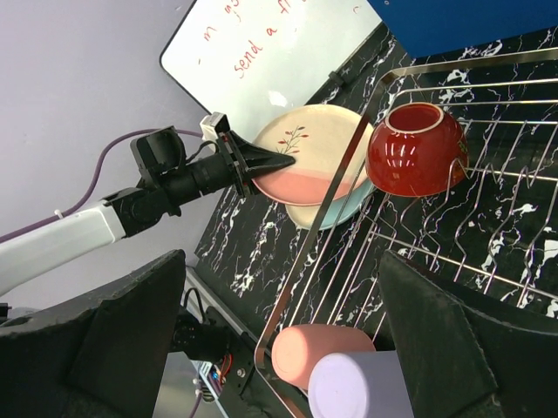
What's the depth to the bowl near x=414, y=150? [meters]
Estimated at 0.352 meters.
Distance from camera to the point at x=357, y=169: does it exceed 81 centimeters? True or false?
False.
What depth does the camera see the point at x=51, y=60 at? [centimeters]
Roughly 63.6 centimeters from the viewpoint.
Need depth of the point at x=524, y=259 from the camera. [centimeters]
33.8 centimeters or so.
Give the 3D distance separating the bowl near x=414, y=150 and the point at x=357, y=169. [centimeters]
It's about 15.2 centimeters.
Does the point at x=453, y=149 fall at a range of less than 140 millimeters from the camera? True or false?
False.
